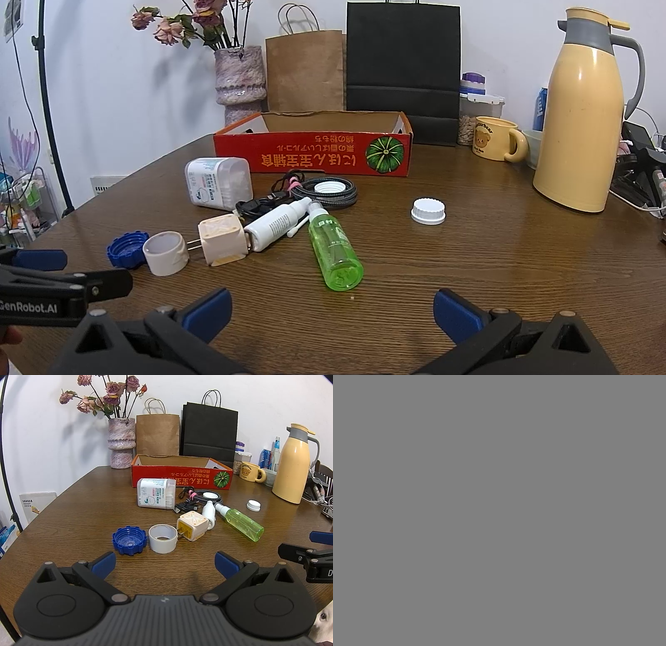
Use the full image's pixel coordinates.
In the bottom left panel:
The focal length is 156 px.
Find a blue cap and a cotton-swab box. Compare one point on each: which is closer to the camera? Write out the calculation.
Blue cap: pixel (129, 540), depth ≈ 24.4 cm
Cotton-swab box: pixel (155, 493), depth ≈ 33.2 cm
Comparison: 24.4 < 33.2
Closer: blue cap
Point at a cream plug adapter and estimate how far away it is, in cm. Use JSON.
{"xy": [192, 525], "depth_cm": 24.8}
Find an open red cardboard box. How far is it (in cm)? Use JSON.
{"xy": [181, 477], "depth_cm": 46.5}
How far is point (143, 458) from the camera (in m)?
0.640
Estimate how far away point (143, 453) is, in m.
0.709
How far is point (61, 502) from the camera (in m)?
0.367
